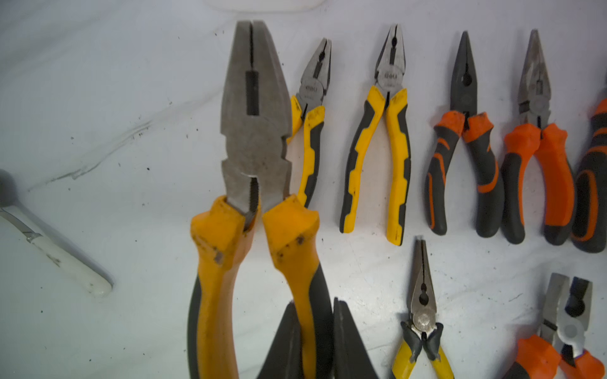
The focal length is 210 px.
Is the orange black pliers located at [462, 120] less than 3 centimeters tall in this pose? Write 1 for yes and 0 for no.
1
